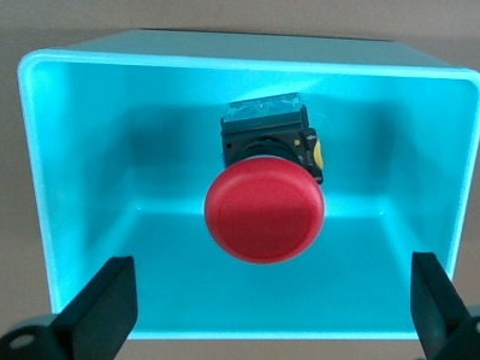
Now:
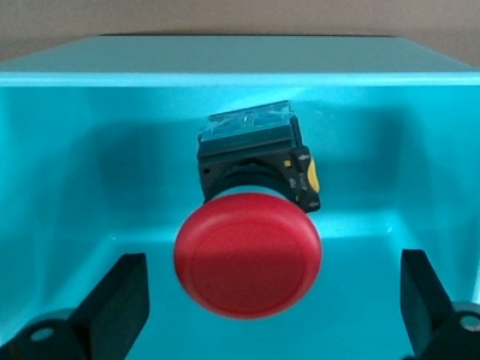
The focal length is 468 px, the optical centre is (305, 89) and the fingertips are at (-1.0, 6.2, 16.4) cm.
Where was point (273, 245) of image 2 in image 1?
[285, 201]
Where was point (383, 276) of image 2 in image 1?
[374, 251]
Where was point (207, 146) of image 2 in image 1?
[229, 126]
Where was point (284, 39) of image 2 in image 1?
[298, 38]
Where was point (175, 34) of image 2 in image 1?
[204, 30]
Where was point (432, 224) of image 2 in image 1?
[418, 204]
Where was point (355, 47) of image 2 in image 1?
[358, 47]
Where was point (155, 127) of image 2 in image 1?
[182, 110]
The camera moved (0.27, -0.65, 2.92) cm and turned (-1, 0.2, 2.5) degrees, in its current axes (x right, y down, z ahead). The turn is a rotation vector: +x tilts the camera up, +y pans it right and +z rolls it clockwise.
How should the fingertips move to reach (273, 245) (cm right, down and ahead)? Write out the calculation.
In image 1: (285, 201)
Lens distortion: small
Corrected for the turn = (285, 201) rotated by (1, -0.2, -2.5) degrees = (288, 193)
Disparity in y = 193 − 245 = -52 px
Pixels from centre = 193 − 89 = 104 px
Depth = (focal length × move down − pixels from centre × move ahead) ÷ disparity = (468 × (-0.65) − 104 × 2.92) ÷ (-52) = (-304.2 − 303.68) ÷ (-52) = -607.88 ÷ (-52) = 11.7 cm
Right of the camera = (x − centre x) × depth ÷ focal length = (273 − 305) × 11.7 ÷ 468 = -0.8 cm
Down from the camera = (y − centre y) × depth ÷ focal length = (245 − 89) × 11.7 ÷ 468 = 3.9 cm
Offset = (right, down, depth) − fingertips = (-0.8, 3.9, 11.7) − (-1.0, 6.2, 16.4) = (0.2, -2.3, -4.7) cm
If I closed now, would that point be between the fingertips? no
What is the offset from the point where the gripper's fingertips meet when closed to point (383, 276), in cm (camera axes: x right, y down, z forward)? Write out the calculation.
In image 1: (374, 251)
Lens distortion: small
Corrected for the turn = (374, 251) rotated by (1, -0.2, -2.5) degrees = (379, 239)
Disparity in y = 239 − 276 = -37 px
Pixels from centre = 239 − 89 = 150 px
Depth = (focal length × move down − pixels from centre × move ahead) ÷ disparity = (468 × (-0.65) − 150 × 2.92) ÷ (-37) = (-304.2 − 438) ÷ (-37) = -742.2 ÷ (-37) = 20.1 cm
Right of the camera = (x − centre x) × depth ÷ focal length = (383 − 305) × 20.1 ÷ 468 = 3.4 cm
Down from the camera = (y − centre y) × depth ÷ focal length = (276 − 89) × 20.1 ÷ 468 = 8.0 cm
Offset = (right, down, depth) − fingertips = (3.4, 8.0, 20.1) − (-1.0, 6.2, 16.4) = (4.4, 1.8, 3.7) cm
If I closed now, would that point be between the fingertips? no
